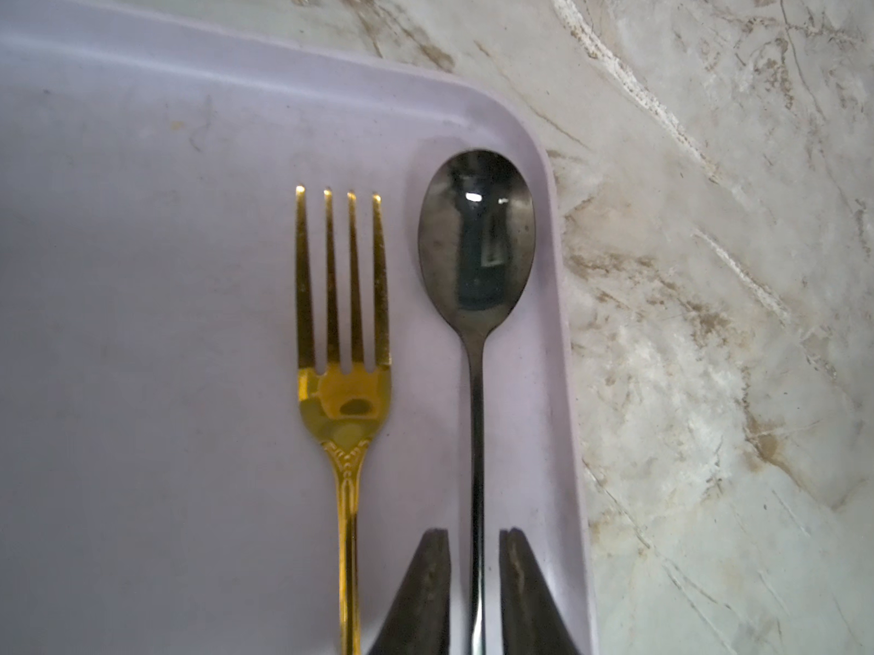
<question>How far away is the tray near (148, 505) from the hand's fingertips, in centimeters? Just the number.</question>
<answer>8.4</answer>
